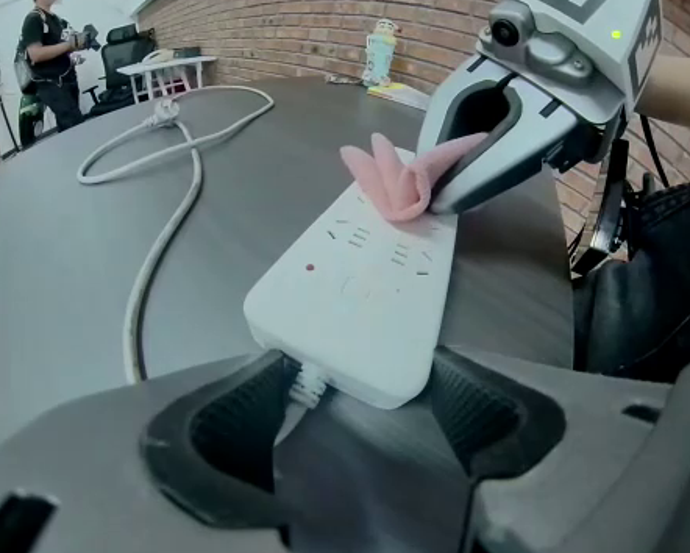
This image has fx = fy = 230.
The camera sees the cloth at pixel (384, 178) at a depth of 6.0 inches.
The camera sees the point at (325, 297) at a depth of 4.1 inches.
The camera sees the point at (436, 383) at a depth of 3.9 inches.
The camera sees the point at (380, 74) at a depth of 22.8 inches.
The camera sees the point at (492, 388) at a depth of 2.2 inches.
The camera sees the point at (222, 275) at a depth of 5.5 inches.
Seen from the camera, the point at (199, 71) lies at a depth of 45.6 inches.
